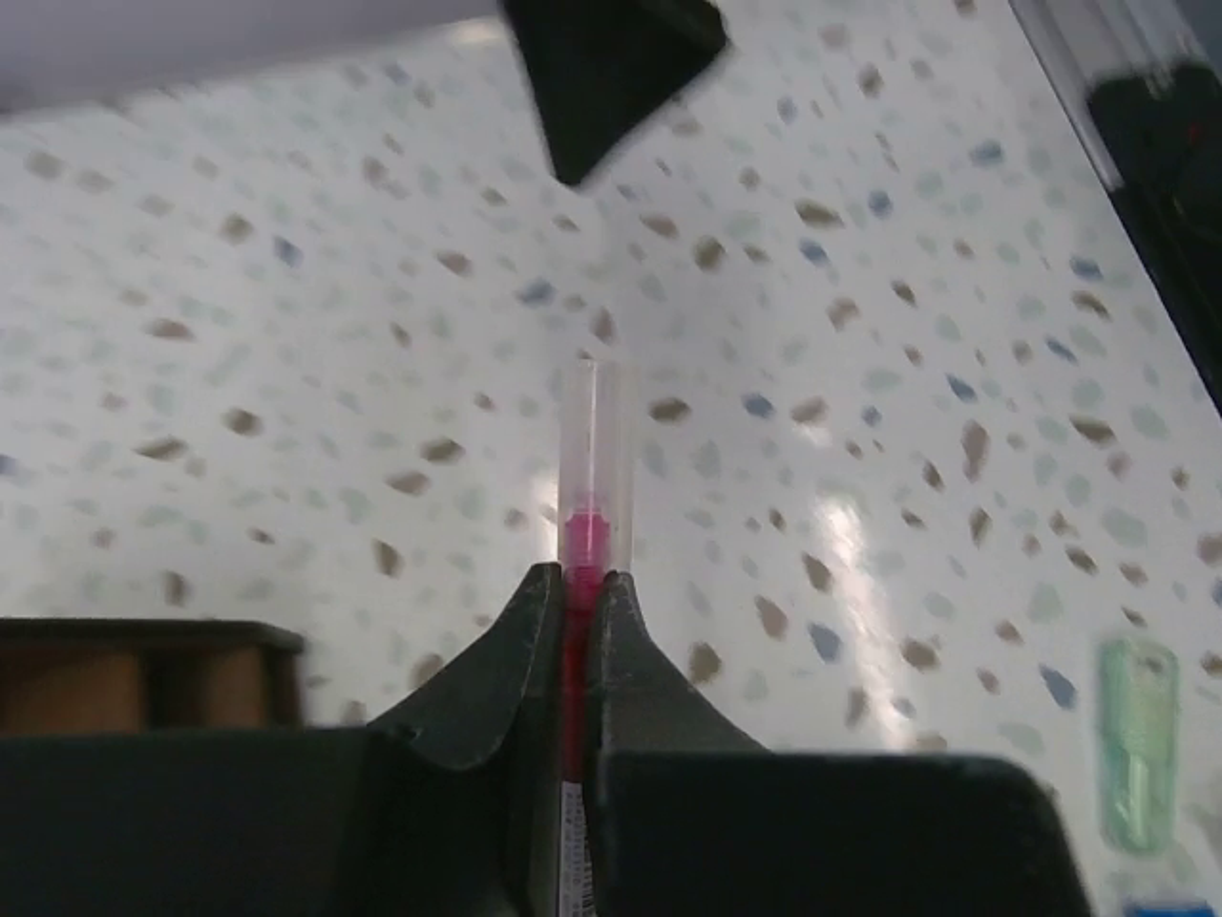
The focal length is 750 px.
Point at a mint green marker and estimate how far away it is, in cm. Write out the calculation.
Position in the image: (1137, 747)
Edges: (1137, 637), (1137, 854)
Span in pixels = 854 − 637 = 217 px
Actual span ≈ 8.8 cm
Distance = focal length × actual span ÷ span in pixels = 750 × 8.8 ÷ 217 = 30.4 cm
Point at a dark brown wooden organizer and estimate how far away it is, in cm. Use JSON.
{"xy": [134, 669], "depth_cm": 27.0}
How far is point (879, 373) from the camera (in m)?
0.385
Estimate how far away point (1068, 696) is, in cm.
32.5
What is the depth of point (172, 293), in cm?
43.2
